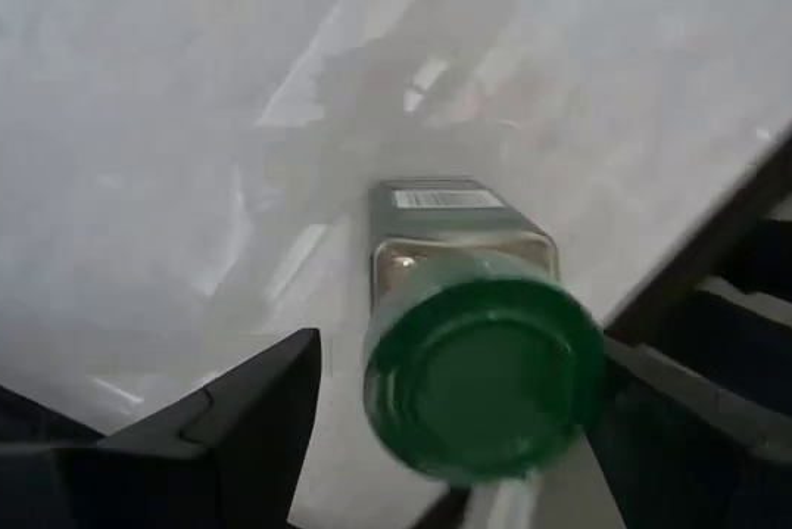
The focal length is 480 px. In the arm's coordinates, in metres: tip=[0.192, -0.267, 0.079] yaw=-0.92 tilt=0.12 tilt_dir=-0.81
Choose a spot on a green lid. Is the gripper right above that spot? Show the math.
Green lid: at (485, 367)
Going straight down, the gripper lands at: (450, 352)
Error right in the picture: about 0.000 m
Error up in the picture: about 0.011 m, ignoring height (the point only appears below the landing spot because of the viewpoint)
Picture right, in the arm's axes = (cos(yaw), sin(yaw)) = (cos(-0.92), sin(-0.92)) = (0.606, -0.796)
Picture up, in the arm's axes = (-sin(yaw), cos(yaw)) = (0.796, 0.606)
Move = error right * picture right + error up * picture up = 0.000 * (0.606, -0.796) + 0.011 * (0.796, 0.606) = (0.009, 0.007) m
New position = tip + move = (0.192, -0.267) + (0.009, 0.007) = (0.201, -0.260) m
Length of the move = sqrt(0.009^2 + 0.007^2) = 0.011 m
Lined up (within 0.02 m)? 0.011 < 0.02, so yes
